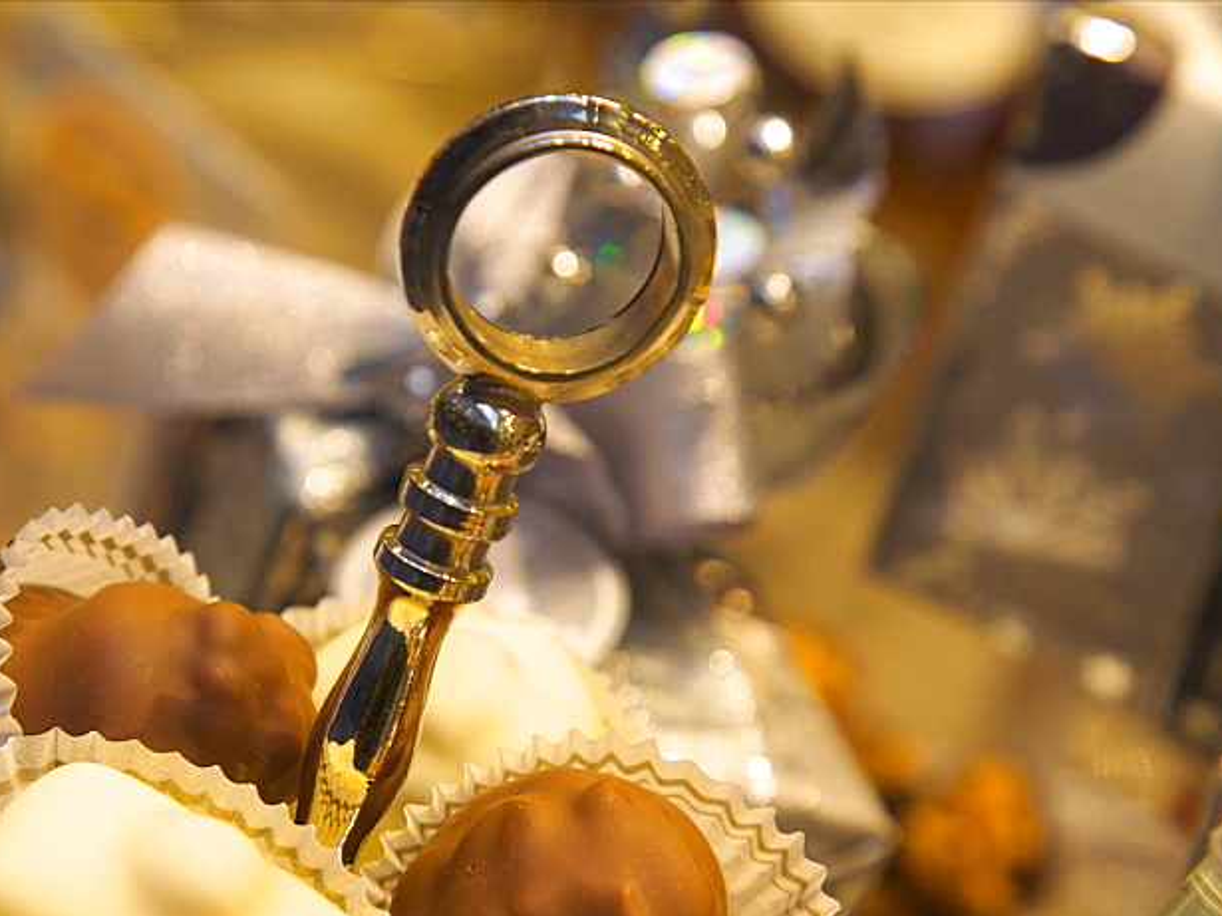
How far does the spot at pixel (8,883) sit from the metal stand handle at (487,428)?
about 4.7 centimeters
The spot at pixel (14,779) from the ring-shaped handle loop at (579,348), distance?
about 5.3 centimeters
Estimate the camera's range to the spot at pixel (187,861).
about 18.0 centimeters
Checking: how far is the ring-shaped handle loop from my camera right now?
about 18.1 centimeters
